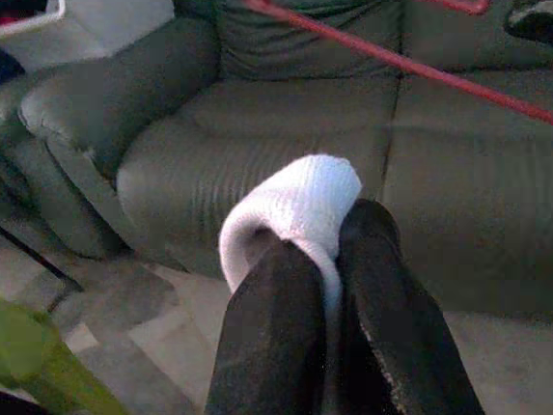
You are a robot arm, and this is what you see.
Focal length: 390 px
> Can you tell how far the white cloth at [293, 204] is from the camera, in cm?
7.5 centimetres.
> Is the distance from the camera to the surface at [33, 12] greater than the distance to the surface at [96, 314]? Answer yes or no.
No.
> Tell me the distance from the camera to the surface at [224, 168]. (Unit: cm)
71.4 centimetres.
